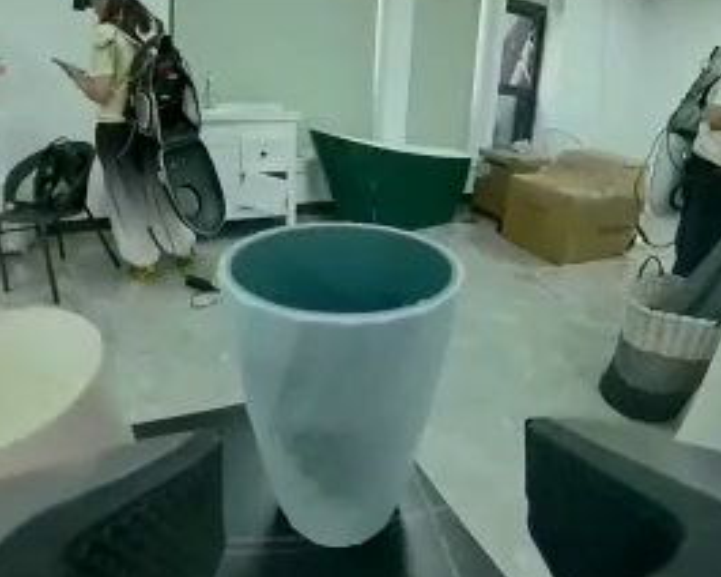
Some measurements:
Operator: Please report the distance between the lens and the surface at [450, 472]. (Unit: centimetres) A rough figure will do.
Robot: Approximately 106 centimetres
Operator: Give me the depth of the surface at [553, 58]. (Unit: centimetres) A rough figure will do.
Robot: Approximately 334 centimetres
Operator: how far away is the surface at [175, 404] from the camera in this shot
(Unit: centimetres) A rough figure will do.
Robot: Approximately 123 centimetres
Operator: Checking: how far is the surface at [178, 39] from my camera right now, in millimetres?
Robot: Approximately 2268 millimetres
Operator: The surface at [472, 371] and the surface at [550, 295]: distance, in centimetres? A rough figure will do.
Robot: Approximately 83 centimetres
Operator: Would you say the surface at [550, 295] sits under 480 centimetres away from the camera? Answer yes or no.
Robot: Yes
